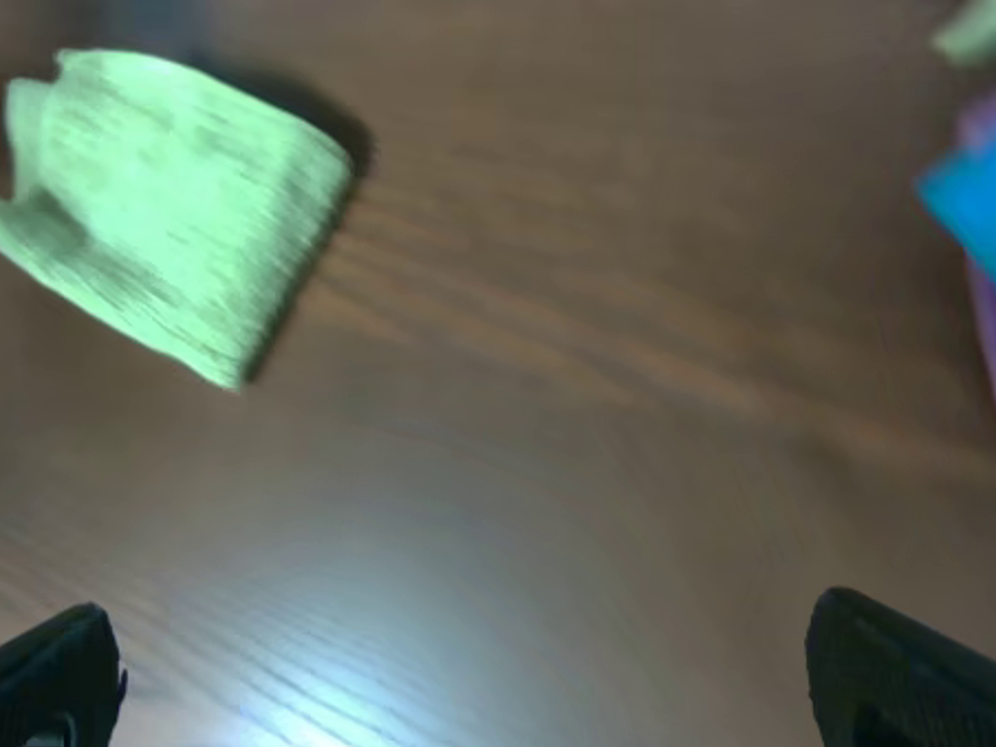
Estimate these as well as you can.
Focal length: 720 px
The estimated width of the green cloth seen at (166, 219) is 12 cm.
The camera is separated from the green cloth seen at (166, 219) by 33 cm.
